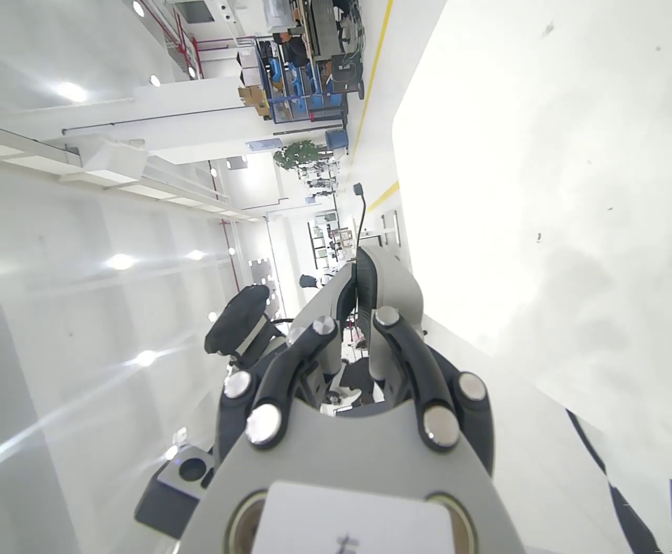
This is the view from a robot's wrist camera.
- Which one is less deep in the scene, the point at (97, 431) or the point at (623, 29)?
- The point at (623, 29), I think.
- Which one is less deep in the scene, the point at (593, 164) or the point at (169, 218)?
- The point at (593, 164), I think.
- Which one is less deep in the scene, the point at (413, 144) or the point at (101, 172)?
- The point at (413, 144), I think.
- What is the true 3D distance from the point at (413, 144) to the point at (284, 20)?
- Best guess: 13.8 feet.
